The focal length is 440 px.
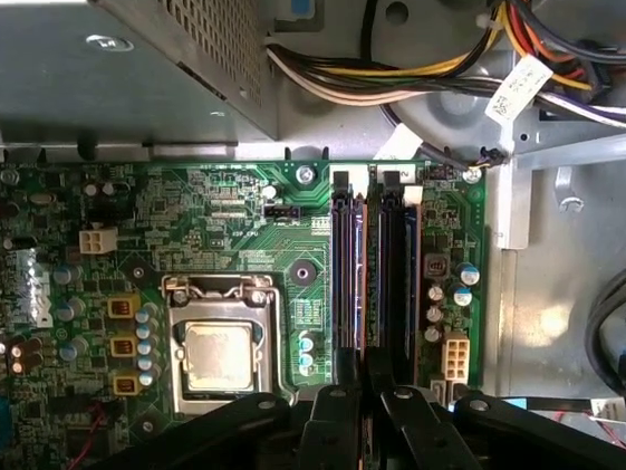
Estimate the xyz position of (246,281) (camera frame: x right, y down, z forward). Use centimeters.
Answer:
(-3.0, 2.1, 19.9)

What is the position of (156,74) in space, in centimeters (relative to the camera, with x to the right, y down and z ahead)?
(-2.9, -3.0, 8.3)

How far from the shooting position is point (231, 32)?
4.62 inches

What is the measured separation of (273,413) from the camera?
10.5 cm

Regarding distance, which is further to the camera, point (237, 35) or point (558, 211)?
point (558, 211)

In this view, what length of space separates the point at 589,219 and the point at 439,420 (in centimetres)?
15.4

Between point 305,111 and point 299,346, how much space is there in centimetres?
10.7

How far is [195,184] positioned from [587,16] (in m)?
0.163

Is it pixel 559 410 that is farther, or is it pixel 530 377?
pixel 530 377

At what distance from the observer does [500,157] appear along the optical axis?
0.186 meters

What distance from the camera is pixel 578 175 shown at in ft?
0.663

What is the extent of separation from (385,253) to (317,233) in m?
0.036

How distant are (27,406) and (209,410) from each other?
0.295 feet

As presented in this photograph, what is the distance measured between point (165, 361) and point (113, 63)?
0.158 m

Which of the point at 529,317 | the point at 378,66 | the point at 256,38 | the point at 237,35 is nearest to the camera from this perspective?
the point at 237,35

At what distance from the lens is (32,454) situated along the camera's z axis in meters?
0.216

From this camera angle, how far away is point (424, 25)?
0.633 ft

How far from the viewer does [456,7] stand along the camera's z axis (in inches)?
7.57

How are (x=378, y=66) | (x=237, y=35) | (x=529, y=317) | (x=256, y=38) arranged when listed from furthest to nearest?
(x=529, y=317) > (x=378, y=66) > (x=256, y=38) > (x=237, y=35)

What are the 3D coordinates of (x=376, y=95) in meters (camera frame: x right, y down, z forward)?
(0.027, -0.059, 0.188)

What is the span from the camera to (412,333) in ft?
0.577

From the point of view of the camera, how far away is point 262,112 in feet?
0.540

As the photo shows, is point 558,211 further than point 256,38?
Yes
